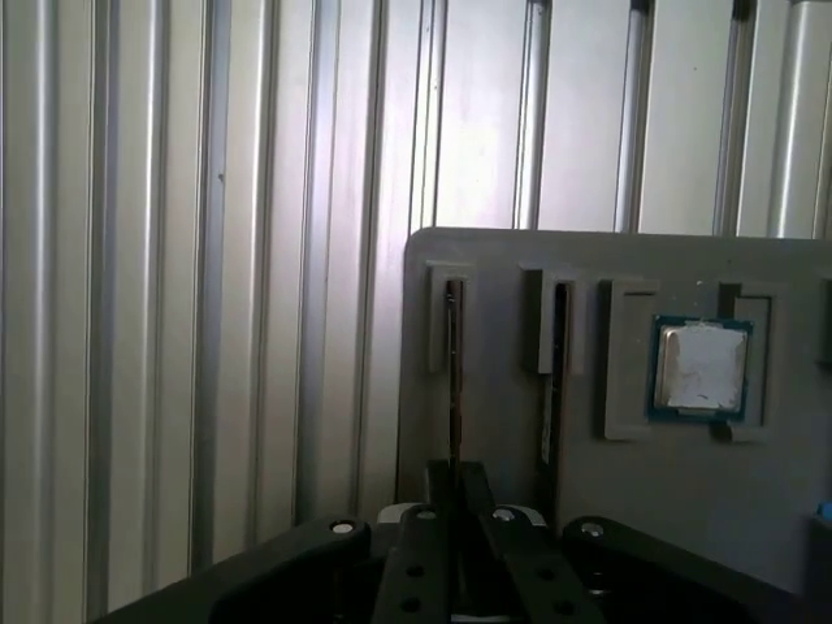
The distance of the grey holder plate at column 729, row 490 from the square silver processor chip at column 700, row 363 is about 5.7 cm.
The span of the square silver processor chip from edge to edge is 3.2 cm.
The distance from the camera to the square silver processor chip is 17.8 cm.
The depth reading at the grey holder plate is 19.4 cm.
